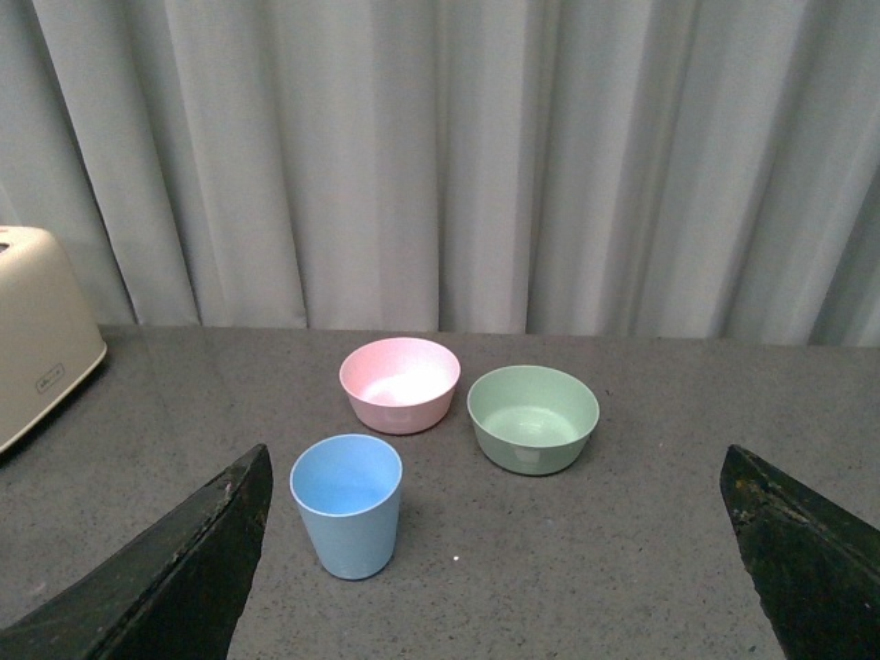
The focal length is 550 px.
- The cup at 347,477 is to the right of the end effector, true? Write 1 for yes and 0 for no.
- 0
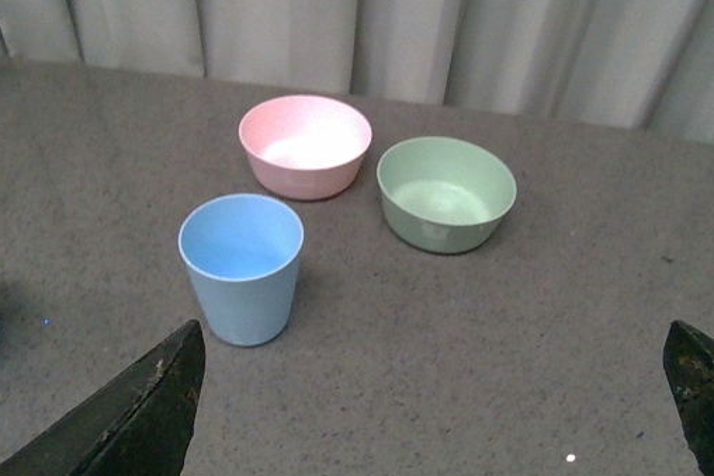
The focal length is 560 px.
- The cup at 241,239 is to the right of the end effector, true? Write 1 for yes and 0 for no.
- 0
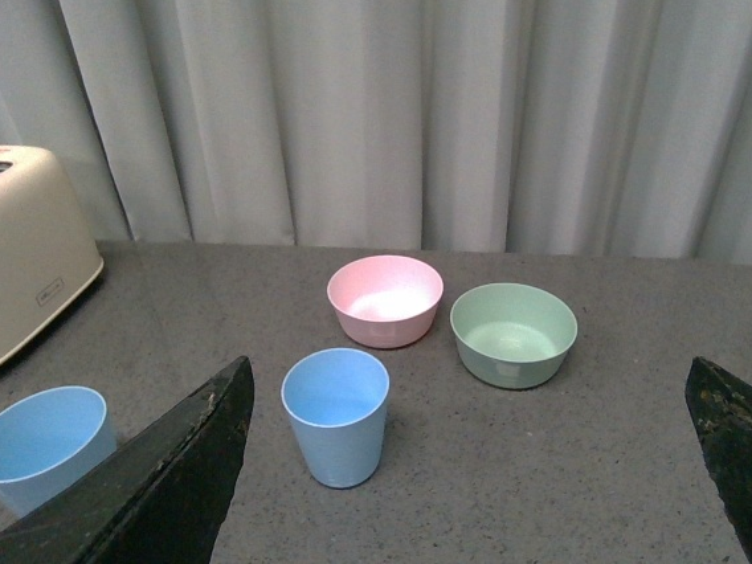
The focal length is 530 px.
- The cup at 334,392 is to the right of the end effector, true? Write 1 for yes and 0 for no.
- 0
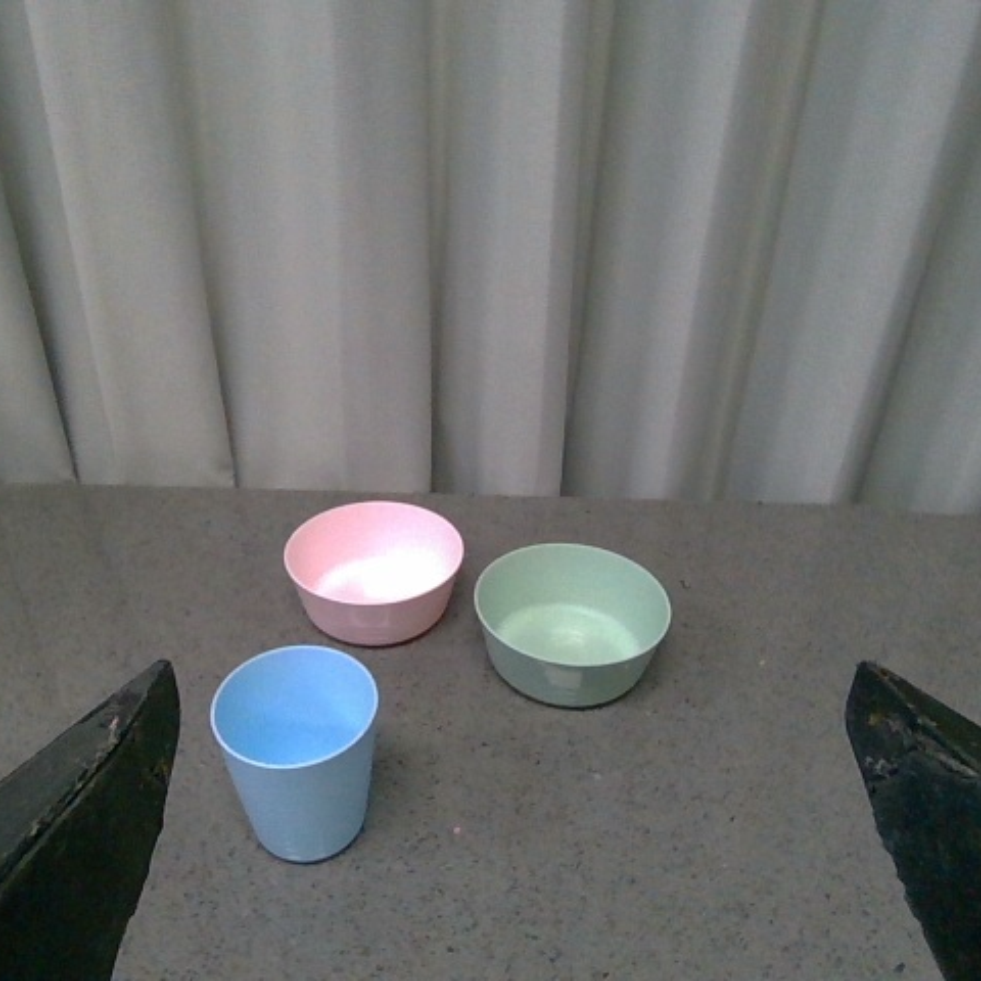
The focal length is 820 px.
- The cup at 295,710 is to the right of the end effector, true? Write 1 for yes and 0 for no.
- 0
